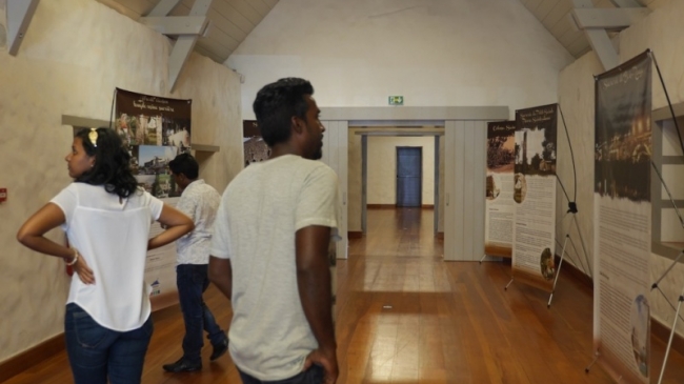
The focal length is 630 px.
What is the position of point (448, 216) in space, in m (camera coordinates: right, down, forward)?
(1.70, 0.39, 10.06)

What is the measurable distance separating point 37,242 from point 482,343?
13.1 feet

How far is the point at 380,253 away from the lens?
11047 millimetres

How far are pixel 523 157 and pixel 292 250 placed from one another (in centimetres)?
618

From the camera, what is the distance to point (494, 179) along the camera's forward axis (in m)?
9.36

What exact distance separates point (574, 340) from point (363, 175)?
8.17m

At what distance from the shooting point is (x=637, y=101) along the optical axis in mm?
3619

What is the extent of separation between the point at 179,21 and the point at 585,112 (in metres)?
5.13

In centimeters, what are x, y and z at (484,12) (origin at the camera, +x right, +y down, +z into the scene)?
(223, -282, 991)

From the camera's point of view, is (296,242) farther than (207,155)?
No

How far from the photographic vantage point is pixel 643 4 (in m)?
6.48

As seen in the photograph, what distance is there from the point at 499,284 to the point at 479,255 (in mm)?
1977

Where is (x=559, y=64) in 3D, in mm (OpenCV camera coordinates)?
(3357, -1967, 9766)

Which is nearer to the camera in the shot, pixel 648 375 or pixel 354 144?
pixel 648 375

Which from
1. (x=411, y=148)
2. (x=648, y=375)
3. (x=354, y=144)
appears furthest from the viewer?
(x=411, y=148)

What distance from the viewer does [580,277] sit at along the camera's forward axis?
8125mm

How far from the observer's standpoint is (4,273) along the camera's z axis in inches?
173

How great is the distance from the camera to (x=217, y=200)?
445 cm

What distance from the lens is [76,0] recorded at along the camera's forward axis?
5211 mm

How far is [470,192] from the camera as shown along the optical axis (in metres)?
10.0

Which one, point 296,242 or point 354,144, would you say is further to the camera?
point 354,144

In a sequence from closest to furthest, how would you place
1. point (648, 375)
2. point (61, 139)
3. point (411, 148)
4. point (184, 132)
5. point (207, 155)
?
1. point (648, 375)
2. point (61, 139)
3. point (184, 132)
4. point (207, 155)
5. point (411, 148)

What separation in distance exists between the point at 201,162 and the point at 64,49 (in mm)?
3941
